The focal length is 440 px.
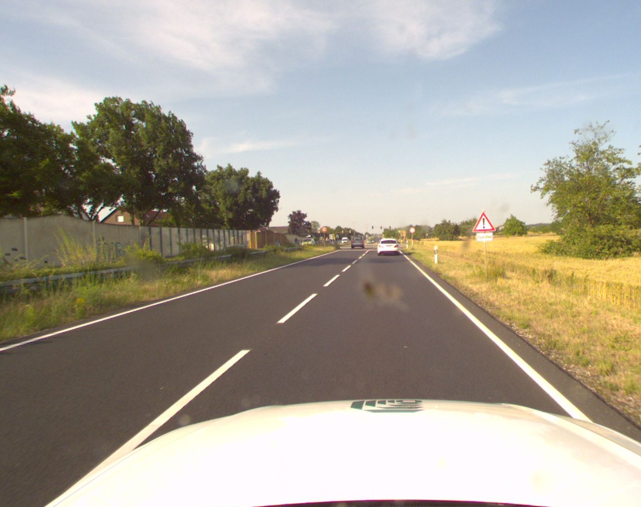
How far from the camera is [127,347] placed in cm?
681

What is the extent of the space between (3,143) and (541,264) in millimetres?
32461

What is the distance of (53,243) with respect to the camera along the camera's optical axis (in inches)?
1196

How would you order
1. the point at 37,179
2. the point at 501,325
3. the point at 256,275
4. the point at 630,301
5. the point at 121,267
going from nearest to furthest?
1. the point at 501,325
2. the point at 630,301
3. the point at 121,267
4. the point at 256,275
5. the point at 37,179

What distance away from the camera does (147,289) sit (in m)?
13.5

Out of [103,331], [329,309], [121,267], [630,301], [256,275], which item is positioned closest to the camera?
[103,331]

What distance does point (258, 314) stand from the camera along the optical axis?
925 cm

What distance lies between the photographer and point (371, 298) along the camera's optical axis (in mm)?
10816

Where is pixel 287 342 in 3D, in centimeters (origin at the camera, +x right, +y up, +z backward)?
(-43, -129, -665)

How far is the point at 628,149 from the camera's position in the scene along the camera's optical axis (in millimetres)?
23900

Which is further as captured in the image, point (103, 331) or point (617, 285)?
point (617, 285)

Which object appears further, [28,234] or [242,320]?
[28,234]

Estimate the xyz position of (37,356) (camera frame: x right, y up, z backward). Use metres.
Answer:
(-3.70, -1.34, -6.48)

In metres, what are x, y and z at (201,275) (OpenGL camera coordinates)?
(-4.28, -0.77, -17.07)

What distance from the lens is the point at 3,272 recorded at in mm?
10641

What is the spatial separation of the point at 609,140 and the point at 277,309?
2628cm

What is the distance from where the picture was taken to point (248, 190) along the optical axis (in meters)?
80.2

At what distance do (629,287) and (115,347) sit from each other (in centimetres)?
1239

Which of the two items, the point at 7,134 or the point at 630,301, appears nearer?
the point at 630,301

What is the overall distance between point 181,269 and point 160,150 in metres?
32.4

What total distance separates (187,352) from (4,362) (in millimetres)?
2256

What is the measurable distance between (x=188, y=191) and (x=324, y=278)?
37658 millimetres

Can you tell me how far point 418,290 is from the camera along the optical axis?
39.8 feet
